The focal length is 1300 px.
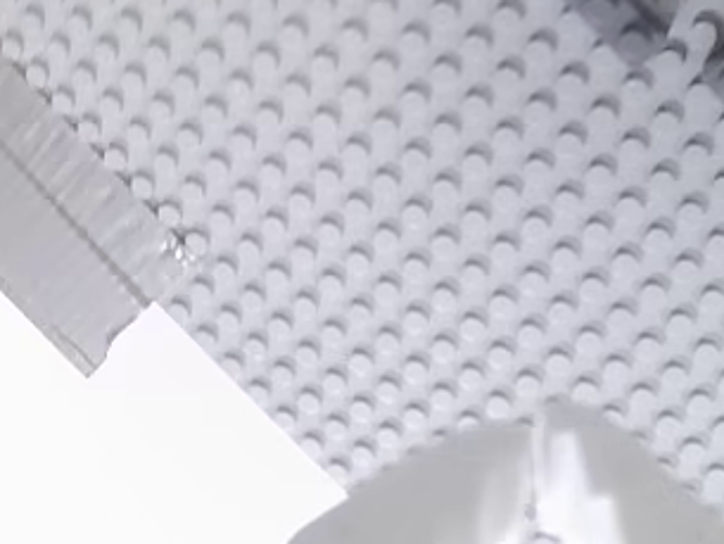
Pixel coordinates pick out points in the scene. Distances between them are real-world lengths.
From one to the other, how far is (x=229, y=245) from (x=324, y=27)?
0.05m

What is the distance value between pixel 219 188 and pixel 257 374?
0.139 feet

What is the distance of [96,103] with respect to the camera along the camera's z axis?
0.26m

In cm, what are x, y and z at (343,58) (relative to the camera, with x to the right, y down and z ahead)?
(-0.4, -3.9, 23.6)

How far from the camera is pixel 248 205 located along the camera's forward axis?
0.26m

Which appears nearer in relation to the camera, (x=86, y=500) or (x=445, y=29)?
(x=445, y=29)

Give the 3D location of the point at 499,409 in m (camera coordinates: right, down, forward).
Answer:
(0.027, 0.028, 0.256)

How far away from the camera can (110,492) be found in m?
0.31

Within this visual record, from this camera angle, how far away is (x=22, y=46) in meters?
0.26

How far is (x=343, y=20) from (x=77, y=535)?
16.1cm

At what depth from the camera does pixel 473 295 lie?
0.25 meters

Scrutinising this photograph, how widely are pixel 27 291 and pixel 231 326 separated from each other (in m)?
0.05

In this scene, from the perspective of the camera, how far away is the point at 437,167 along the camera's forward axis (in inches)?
9.38

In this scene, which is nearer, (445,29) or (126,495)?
(445,29)

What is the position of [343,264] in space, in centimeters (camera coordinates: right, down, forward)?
(-0.4, -0.1, 25.5)

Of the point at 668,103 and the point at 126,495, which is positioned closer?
the point at 668,103

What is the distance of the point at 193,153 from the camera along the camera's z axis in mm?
256

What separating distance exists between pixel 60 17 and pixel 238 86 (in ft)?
0.14

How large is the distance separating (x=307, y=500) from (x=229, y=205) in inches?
2.83

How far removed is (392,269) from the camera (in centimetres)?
25.1

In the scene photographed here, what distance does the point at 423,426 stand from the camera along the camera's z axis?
0.26 m
